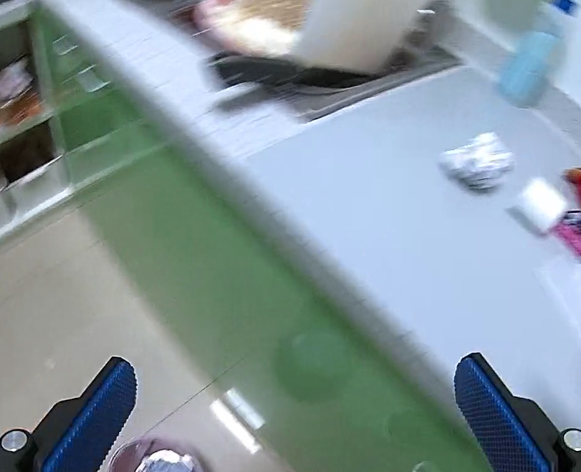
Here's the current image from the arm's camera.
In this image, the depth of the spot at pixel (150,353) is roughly 0.986m.
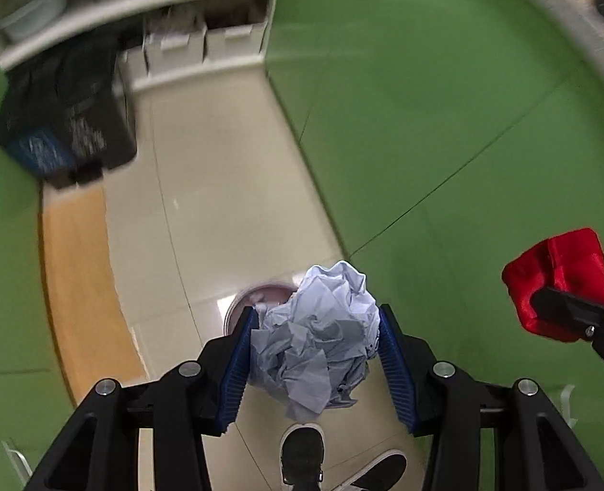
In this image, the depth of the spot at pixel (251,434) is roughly 0.679m.
